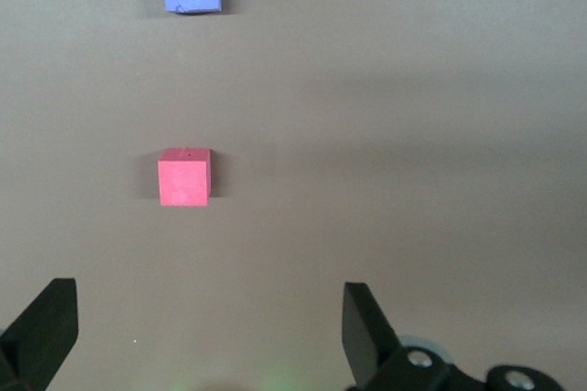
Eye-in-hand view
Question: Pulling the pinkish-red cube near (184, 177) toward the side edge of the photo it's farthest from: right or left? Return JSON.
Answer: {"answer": "right"}

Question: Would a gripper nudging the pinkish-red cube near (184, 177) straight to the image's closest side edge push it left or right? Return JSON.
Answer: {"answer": "left"}

